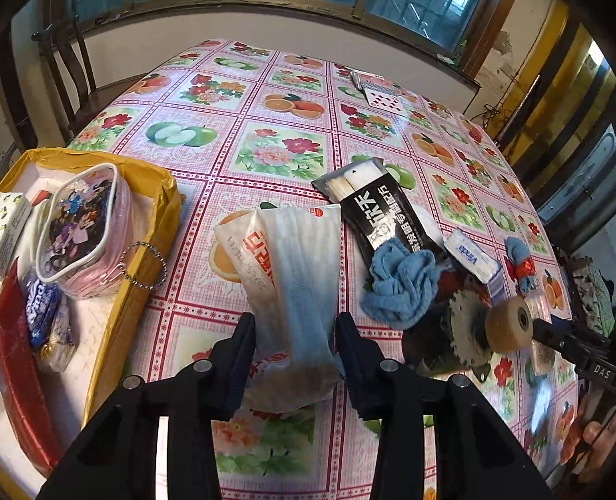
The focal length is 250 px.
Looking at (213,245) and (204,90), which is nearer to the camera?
(213,245)

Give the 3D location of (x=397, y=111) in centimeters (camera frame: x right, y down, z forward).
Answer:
(17.4, -26.6, 39.8)

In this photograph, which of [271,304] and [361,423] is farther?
[361,423]

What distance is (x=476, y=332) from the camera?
0.432 feet

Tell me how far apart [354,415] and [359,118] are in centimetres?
37.9

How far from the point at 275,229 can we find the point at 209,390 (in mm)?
72

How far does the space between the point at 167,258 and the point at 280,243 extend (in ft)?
0.351

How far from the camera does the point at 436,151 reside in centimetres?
35.6

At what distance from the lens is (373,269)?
0.548ft

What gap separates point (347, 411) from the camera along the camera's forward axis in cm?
13.8

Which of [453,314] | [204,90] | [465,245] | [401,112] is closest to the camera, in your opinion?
[453,314]

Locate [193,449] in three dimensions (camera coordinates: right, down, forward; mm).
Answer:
(-27, 49, 40)

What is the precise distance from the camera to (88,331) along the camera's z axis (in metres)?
0.111

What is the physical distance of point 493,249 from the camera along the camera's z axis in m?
0.270

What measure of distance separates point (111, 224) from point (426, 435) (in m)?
0.265

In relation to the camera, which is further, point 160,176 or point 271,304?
point 160,176

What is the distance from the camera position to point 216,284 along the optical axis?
0.534 feet

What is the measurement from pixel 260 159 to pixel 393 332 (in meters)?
0.203

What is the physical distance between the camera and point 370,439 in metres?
0.129

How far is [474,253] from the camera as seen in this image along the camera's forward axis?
0.150 meters

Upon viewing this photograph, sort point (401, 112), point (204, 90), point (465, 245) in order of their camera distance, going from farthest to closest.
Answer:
1. point (401, 112)
2. point (204, 90)
3. point (465, 245)

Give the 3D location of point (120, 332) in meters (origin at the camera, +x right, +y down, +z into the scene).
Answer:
(-0.101, 0.045, 0.099)

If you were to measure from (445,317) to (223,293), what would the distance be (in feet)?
0.486
